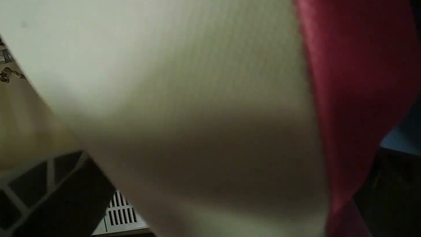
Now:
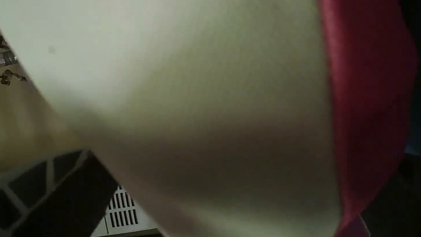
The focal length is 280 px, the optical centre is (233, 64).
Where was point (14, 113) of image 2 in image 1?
[14, 110]
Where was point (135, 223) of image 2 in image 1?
[133, 221]
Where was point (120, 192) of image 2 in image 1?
[118, 192]
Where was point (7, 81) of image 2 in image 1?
[6, 79]
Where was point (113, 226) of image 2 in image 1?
[112, 224]
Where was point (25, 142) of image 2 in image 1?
[24, 140]
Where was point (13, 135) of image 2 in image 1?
[12, 132]
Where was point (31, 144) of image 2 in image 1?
[30, 141]
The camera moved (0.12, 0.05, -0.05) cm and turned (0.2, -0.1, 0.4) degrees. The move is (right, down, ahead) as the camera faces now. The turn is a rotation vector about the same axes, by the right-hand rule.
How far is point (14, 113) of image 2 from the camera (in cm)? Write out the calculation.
Same point in image 1: (14, 110)
Lens distortion: too large to triangulate
Estimated depth ≈ 207.8 cm
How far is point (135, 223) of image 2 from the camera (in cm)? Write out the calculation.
Same point in image 1: (133, 221)
Lens distortion: too large to triangulate
Estimated depth ≈ 139.2 cm
